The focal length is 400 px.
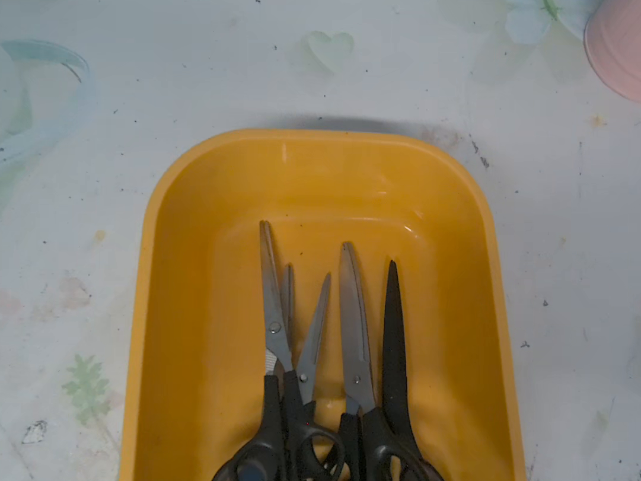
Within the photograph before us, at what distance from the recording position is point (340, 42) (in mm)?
322

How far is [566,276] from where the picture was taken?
257mm

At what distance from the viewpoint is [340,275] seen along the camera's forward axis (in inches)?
9.81

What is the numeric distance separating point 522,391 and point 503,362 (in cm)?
7.8

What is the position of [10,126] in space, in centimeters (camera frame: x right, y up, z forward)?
(-19.3, 6.4, 28.8)

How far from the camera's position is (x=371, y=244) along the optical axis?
26.0 centimetres

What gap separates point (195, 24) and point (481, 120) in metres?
0.218

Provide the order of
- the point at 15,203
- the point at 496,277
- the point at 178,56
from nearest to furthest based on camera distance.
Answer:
the point at 496,277
the point at 15,203
the point at 178,56

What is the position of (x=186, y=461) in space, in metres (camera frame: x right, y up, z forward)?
(-0.069, -0.108, 0.206)

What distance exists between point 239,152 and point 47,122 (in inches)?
6.08

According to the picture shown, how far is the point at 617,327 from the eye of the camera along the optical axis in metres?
0.245

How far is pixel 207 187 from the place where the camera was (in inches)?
8.85

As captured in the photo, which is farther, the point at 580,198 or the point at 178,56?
the point at 178,56

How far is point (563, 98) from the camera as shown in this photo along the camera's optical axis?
31.0cm

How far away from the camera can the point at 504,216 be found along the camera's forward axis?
0.272 m

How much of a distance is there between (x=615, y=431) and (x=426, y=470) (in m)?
0.131

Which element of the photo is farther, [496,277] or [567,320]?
[567,320]

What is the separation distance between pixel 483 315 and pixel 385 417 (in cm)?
7.7

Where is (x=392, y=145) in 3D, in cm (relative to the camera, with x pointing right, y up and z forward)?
(3.9, 4.5, 21.5)

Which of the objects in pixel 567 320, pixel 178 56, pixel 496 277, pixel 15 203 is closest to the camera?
pixel 496 277

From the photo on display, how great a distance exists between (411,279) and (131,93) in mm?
221

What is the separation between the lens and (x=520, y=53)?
324 mm
